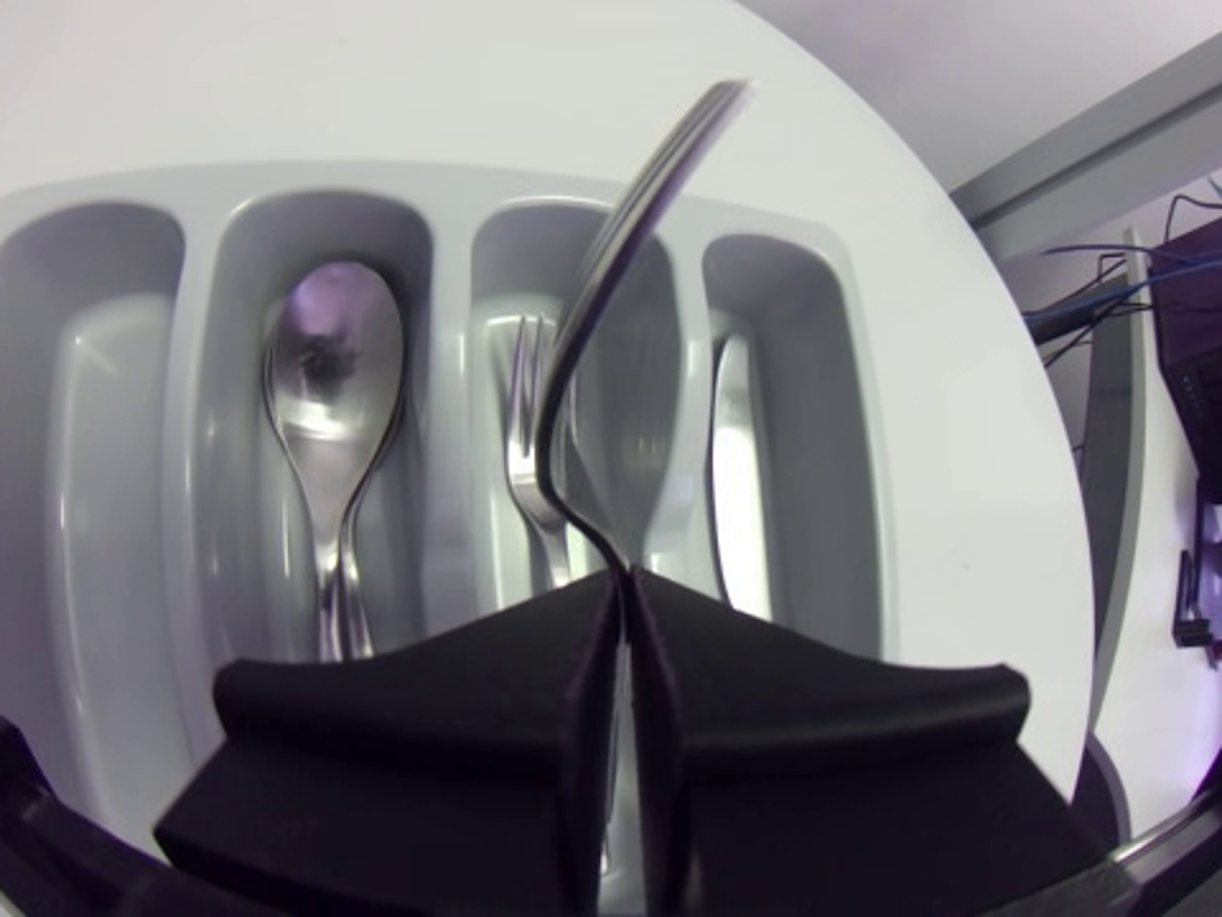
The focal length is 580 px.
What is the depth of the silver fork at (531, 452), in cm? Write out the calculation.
True span ≈ 7.5 cm
Edges: (521, 320), (540, 551)
Span in pixels = √((540 - 521)² + (551 - 320)²) = 232 px
Distance = focal length × true span / span in pixels = 580 × 7.5 / 232 = 18.8 cm
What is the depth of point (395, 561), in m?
0.157
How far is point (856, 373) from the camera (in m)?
0.179
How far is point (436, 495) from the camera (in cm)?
13.6
